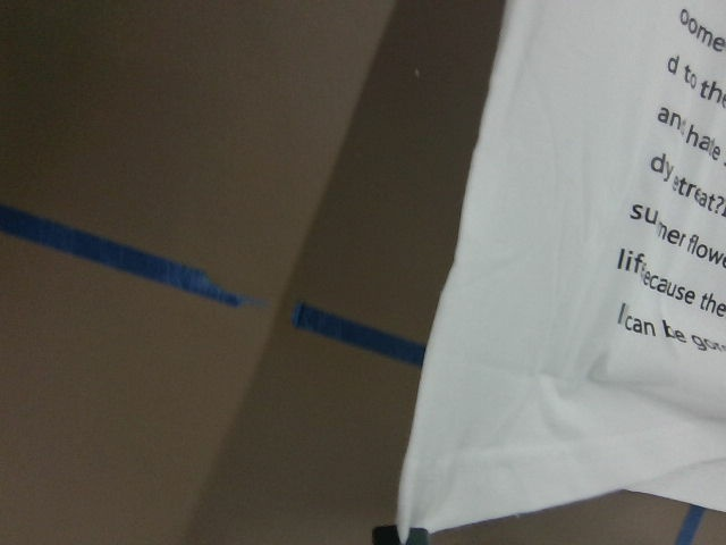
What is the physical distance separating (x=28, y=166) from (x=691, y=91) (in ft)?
0.89

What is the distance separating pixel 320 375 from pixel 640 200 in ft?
0.52

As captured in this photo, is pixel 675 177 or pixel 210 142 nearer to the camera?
pixel 210 142

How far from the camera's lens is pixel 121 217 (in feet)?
0.68

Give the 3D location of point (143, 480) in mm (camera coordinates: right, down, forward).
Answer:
(-92, 86, 221)

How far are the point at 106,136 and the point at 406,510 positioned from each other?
0.17m

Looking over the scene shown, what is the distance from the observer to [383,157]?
0.23 metres

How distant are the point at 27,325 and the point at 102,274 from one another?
0.111 feet

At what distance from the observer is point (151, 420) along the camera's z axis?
21.8cm

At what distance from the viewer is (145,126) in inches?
8.06

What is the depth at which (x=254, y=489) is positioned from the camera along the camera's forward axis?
23.4cm

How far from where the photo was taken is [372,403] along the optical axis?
0.24 meters

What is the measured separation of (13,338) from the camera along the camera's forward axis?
7.98 inches

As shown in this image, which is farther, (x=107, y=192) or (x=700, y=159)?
(x=700, y=159)

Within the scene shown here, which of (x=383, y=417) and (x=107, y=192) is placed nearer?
(x=107, y=192)

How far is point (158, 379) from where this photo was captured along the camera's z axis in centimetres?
21.7

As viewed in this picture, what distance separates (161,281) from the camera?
0.693 ft

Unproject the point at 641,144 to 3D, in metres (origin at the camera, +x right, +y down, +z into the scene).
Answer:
(0.118, -0.055, 0.223)

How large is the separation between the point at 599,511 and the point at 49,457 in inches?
10.02

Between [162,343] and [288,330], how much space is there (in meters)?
0.05

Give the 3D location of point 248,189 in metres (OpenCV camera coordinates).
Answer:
(-0.047, -0.035, 0.215)
